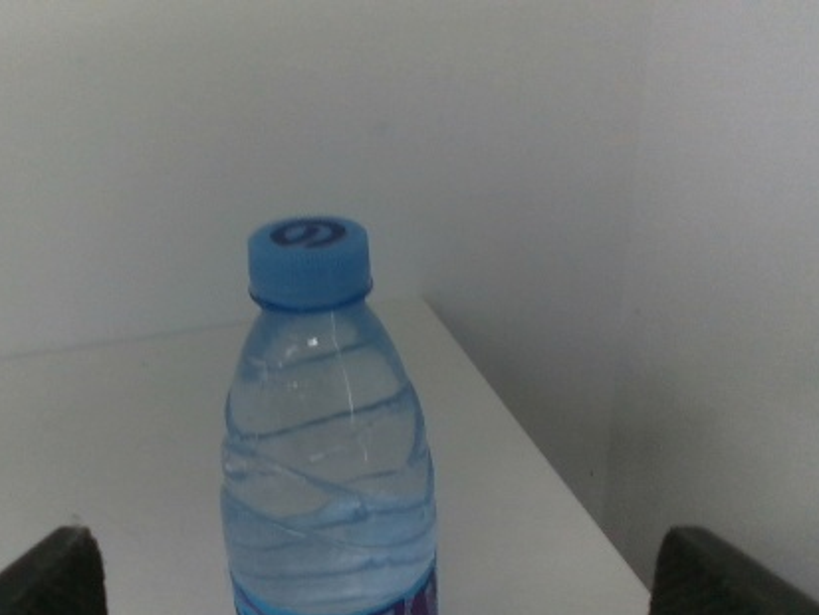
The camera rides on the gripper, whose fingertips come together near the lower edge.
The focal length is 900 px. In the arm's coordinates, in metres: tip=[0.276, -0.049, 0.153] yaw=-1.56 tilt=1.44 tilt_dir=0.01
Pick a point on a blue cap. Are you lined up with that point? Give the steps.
Blue cap: pixel (310, 250)
Going straight down, the gripper lands: below the picture
Gap right in the picture ~ -0.011 m
Gap up in the picture ~ 0.114 m
Picture right, in the arm's axes = (cos(yaw), sin(yaw)) = (cos(-1.56), sin(-1.56)) = (0.011, -1.000)
Picture up, in the arm's axes = (-sin(yaw), cos(yaw)) = (1.000, 0.011)
Move = gap right * picture right + gap up * picture up = -0.011 * (0.011, -1.000) + 0.114 * (1.000, 0.011) = (0.114, 0.012) m
New position = tip + move = (0.276, -0.049) + (0.114, 0.012) = (0.390, -0.037) m
Distance to move = sqrt(0.114**2 + 0.012**2) = 0.115 m
Lined up (within 0.02 m)? 0.115 >= 0.02, so no
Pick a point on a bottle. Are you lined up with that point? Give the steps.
Bottle: pixel (326, 494)
Going straight down, the gripper lands: below the picture
Gap right in the picture ~ -0.009 m
Gap up in the picture ~ 0.106 m
Picture right, in the arm's axes = (cos(yaw), sin(yaw)) = (cos(-1.56), sin(-1.56)) = (0.011, -1.000)
Picture up, in the arm's axes = (-sin(yaw), cos(yaw)) = (1.000, 0.011)
Move = gap right * picture right + gap up * picture up = -0.009 * (0.011, -1.000) + 0.106 * (1.000, 0.011) = (0.106, 0.010) m
New position = tip + move = (0.276, -0.049) + (0.106, 0.010) = (0.382, -0.039) m
Distance to move = sqrt(0.106**2 + 0.010**2) = 0.106 m
Lined up (within 0.02 m)? 0.106 >= 0.02, so no
